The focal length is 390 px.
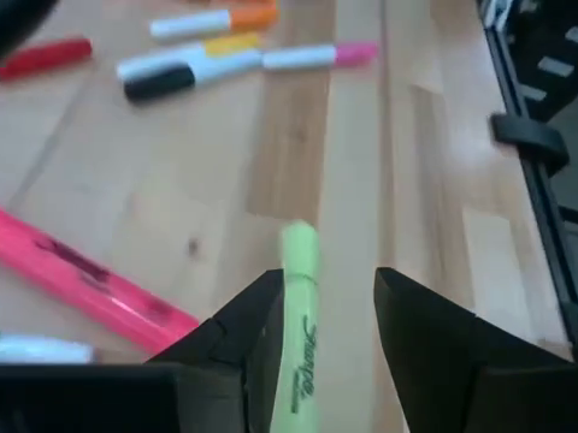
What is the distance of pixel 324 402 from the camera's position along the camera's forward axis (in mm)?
154

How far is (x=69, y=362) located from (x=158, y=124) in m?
0.120

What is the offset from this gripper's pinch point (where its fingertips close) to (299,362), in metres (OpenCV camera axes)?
(-0.009, 0.034, 0.034)

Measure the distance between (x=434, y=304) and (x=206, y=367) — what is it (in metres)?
0.048

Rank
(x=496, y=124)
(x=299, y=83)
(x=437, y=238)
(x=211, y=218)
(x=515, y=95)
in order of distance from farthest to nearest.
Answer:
(x=515, y=95) → (x=496, y=124) → (x=299, y=83) → (x=437, y=238) → (x=211, y=218)

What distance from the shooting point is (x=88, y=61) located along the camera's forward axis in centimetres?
21.4

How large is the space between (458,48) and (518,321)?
0.234m

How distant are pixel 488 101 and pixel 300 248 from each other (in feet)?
0.718

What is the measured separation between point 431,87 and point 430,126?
0.044m

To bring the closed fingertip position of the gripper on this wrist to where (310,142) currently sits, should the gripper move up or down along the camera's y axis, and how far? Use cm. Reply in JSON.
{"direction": "up", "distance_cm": 6.3}

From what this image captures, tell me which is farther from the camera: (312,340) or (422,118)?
(422,118)

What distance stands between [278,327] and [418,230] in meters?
0.144

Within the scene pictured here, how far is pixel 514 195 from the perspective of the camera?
24.6 centimetres

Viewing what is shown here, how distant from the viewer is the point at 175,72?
0.212 metres

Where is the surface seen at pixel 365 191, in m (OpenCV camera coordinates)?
(0.043, -0.014, 0.216)

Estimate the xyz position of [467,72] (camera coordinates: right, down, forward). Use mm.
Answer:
(143, -115, 308)

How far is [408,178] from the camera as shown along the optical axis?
230 mm

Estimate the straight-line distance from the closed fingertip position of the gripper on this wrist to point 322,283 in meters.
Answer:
0.072

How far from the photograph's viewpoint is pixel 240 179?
0.199 m

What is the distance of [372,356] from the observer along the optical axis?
169 millimetres

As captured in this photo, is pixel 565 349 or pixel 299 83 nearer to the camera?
pixel 565 349

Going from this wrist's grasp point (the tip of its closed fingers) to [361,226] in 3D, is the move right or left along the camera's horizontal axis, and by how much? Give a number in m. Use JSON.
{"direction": "right", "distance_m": 0.026}

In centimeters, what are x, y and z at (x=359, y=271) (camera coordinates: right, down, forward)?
(3.4, 2.7, 18.9)

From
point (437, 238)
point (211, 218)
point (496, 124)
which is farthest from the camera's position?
point (496, 124)

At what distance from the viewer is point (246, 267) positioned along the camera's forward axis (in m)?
0.176

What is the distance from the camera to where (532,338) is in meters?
0.194

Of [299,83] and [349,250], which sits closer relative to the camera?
[349,250]
